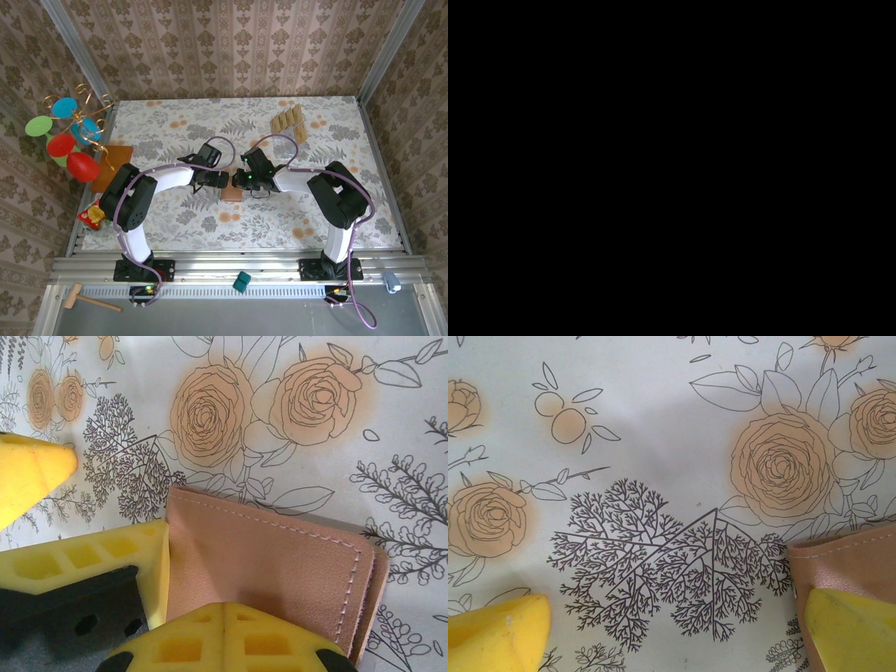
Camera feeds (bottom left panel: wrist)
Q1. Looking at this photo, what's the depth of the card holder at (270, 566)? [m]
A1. Depth: 0.094 m.

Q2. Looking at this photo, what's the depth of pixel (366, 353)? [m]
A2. Depth: 0.081 m.

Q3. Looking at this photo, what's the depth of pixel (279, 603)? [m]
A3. Depth: 0.094 m.

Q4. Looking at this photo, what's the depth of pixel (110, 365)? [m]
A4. Depth: 0.147 m.

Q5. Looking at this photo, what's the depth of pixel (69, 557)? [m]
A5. Depth: 0.079 m.

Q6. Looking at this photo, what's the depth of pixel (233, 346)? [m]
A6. Depth: 0.105 m.

